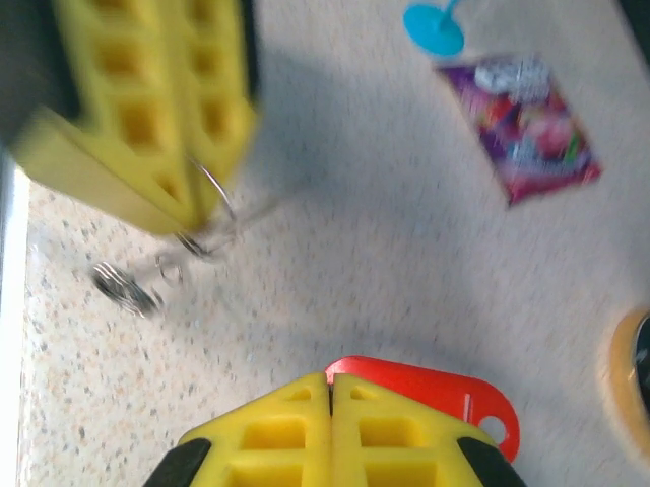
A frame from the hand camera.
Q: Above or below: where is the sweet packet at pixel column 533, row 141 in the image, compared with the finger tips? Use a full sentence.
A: In the image, the sweet packet at pixel column 533, row 141 is above the finger tips.
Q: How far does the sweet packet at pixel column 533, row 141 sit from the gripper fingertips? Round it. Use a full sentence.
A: The sweet packet at pixel column 533, row 141 is located 37 centimetres from the end effector's fingertips.
